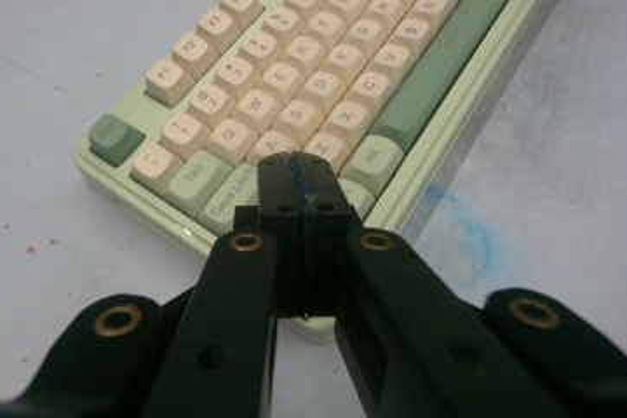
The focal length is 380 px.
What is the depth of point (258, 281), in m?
0.067
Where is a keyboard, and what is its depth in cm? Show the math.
Location: (310, 96)
Edges: (87, 129), (458, 129)
Size in the image = 458 - 87 = 371 px
Actual size ≈ 15.9 cm
Depth = focal length * actual size / size in the image = 380 * 15.9 / 371 = 16.3 cm
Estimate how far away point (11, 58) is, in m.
0.265
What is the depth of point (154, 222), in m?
0.160
